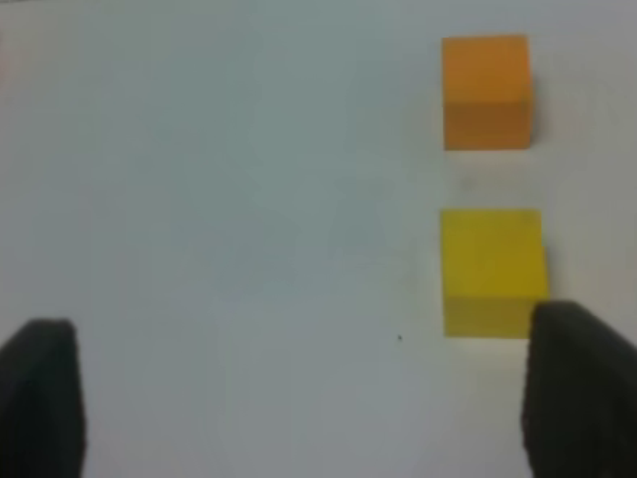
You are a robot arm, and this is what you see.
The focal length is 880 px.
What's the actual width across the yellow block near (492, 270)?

About 4.1 cm

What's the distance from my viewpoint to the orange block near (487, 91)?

About 40.8 cm

